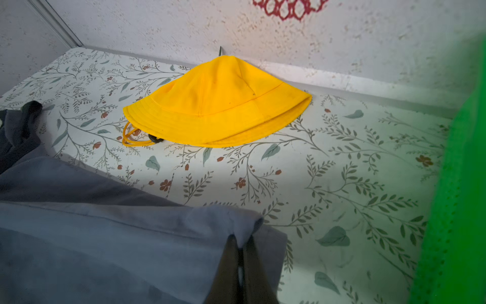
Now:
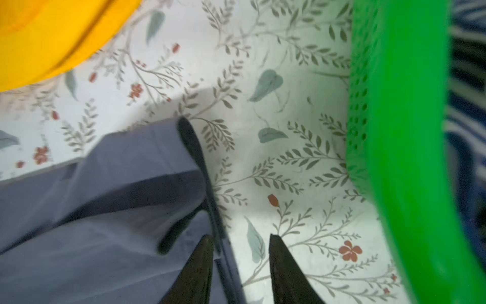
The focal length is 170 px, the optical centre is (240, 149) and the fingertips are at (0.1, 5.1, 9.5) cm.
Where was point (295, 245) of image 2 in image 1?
out of view
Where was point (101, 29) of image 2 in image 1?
[240, 137]
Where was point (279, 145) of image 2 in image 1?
[329, 296]
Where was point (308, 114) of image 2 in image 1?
[364, 285]
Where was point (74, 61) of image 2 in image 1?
[215, 145]
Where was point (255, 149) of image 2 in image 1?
[307, 285]
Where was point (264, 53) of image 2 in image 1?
[341, 213]
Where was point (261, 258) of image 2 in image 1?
out of view
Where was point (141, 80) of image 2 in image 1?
[247, 178]
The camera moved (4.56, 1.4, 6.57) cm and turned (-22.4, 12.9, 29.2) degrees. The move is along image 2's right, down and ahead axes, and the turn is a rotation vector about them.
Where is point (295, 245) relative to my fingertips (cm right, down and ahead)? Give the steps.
In image 1: out of view, so can't triangulate
Estimated depth: about 13.0 cm
Right of the camera: about 4.2 cm
Down from the camera: about 6.8 cm
Offset = (right, down, depth) - fingertips = (4.2, 6.8, 13.0) - (0.1, 5.1, 9.5) = (4.1, 1.7, 3.5) cm
Is that point where the fingertips would close? no
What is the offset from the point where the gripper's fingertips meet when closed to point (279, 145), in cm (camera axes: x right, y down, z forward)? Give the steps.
In image 1: (329, 296)
Lens distortion: small, but non-square pixels can throw off triangulation
Estimated depth: about 13.8 cm
Right of the camera = (x - centre x) * depth / focal length = (279 - 240) * 13.8 / 170 = 3.2 cm
Down from the camera = (y - centre y) * depth / focal length = (145 - 149) * 13.8 / 170 = -0.3 cm
Offset = (right, down, depth) - fingertips = (3.2, -0.3, 13.8) - (0.1, 5.1, 9.5) = (3.1, -5.4, 4.3) cm
Is that point where the fingertips would close? no
